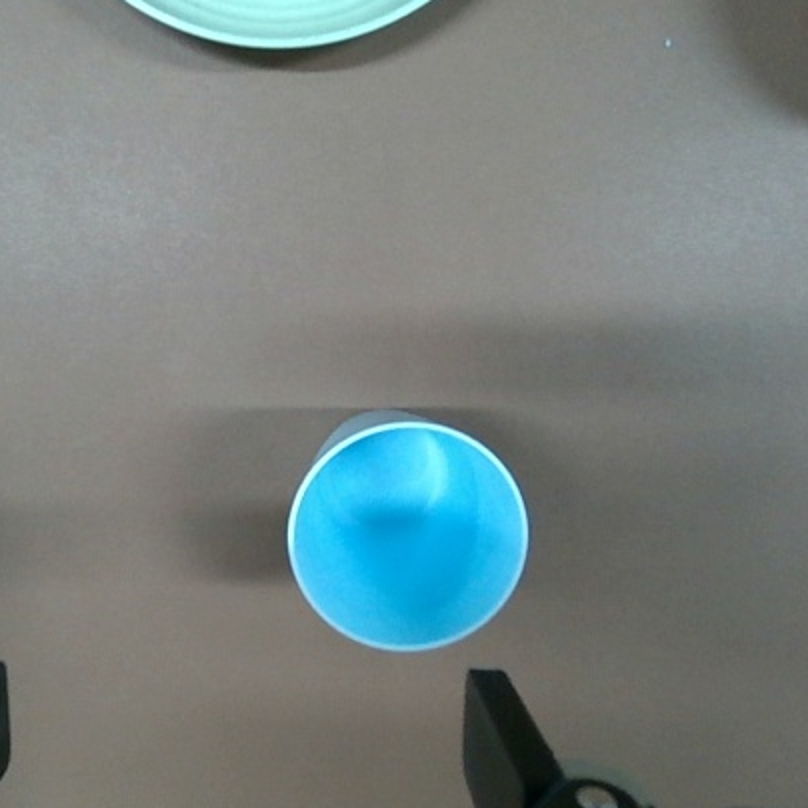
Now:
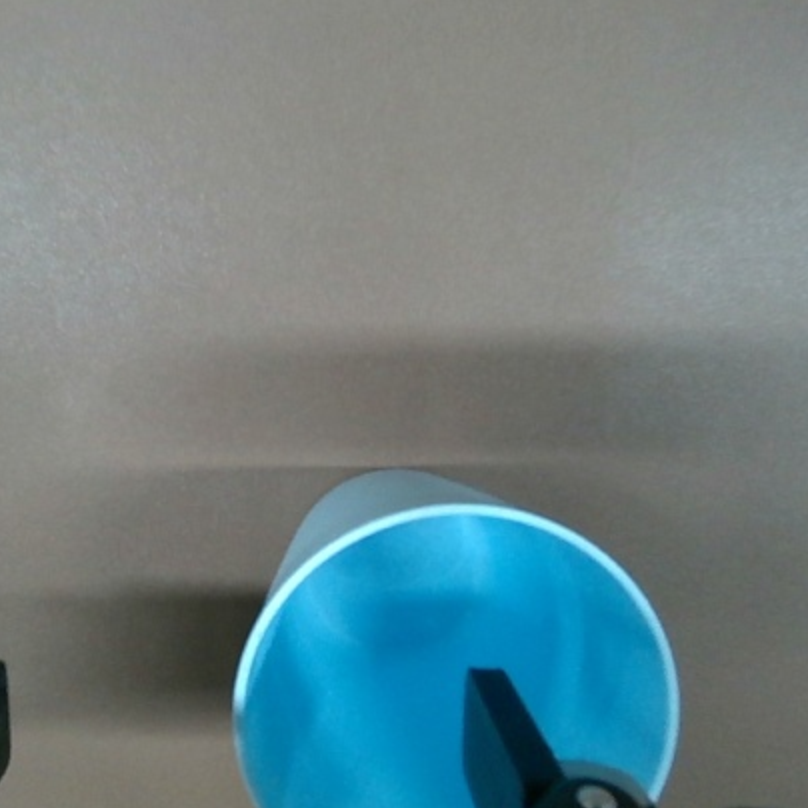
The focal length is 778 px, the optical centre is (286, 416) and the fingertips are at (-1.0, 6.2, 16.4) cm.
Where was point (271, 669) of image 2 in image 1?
[304, 532]
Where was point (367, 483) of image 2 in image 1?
[366, 417]
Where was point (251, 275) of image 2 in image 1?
[293, 283]
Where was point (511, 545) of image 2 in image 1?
[454, 454]
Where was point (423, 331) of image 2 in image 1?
[410, 316]
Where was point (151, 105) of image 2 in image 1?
[230, 172]
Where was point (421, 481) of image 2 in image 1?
[401, 415]
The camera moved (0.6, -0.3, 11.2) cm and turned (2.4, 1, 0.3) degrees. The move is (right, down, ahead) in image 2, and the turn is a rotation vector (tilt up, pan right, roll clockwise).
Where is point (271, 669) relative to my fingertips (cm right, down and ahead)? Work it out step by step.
Same point in image 1: (304, 532)
Lens distortion: small
Without the rotation = (304, 532) rotated by (-2.4, -1, -0.3) degrees = (291, 565)
Shift in y = 565 - 669 = -104 px
Pixels from centre = 565 - 416 = 149 px
Depth = (focal length · move down - pixels from centre · move ahead) / shift = (778 · (-0.3) - 149 · 11.2) / (-104) = (-233.4 - 1668.8) / (-104) = -1902.2 / (-104) = 18.3 cm
Right of the camera = (x - centre x) · depth / focal length = (271 - 286) · 18.3 / 778 = -0.4 cm
Down from the camera = (y - centre y) · depth / focal length = (669 - 416) · 18.3 / 778 = 6.0 cm
Offset = (right, down, depth) - fingertips = (-0.4, 6.0, 18.3) - (-1.0, 6.2, 16.4) = (0.6, -0.2, 1.9) cm
Would the fingertips close on that exact spot? no
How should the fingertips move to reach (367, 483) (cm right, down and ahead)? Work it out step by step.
Same point in image 1: (366, 417)
Lens distortion: small, but the parallax is too slight for a reliable depth
Estimated depth ≈ 19.3 cm
Right of the camera = (x - centre x) · depth / focal length = (367 - 286) · 19.3 / 778 = 2.0 cm
Down from the camera = (y - centre y) · depth / focal length = (483 - 416) · 19.3 / 778 = 1.7 cm
Offset = (right, down, depth) - fingertips = (2.0, 1.7, 19.3) - (-1.0, 6.2, 16.4) = (3.0, -4.5, 2.9) cm
Would the fingertips close on that exact spot? no
